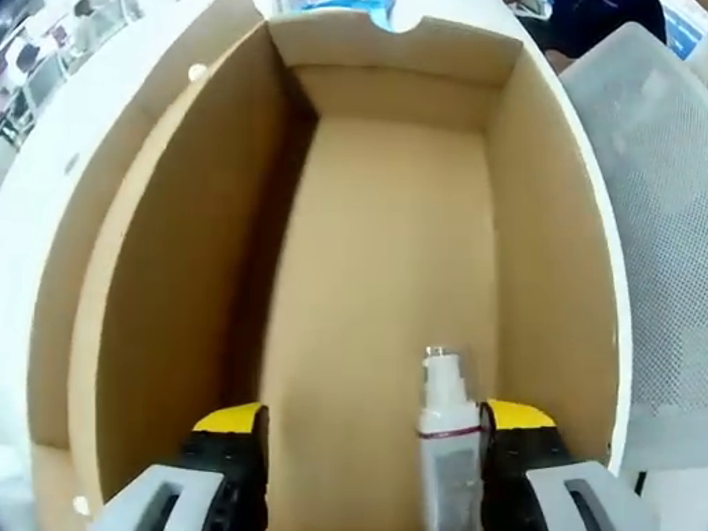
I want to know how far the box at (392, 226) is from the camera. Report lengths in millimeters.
166
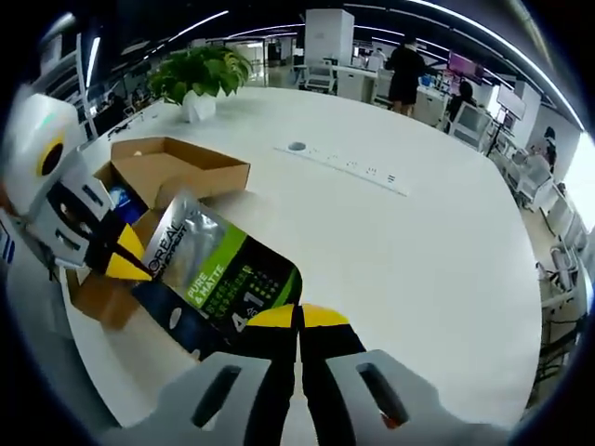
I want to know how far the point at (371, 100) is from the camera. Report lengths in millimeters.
2478
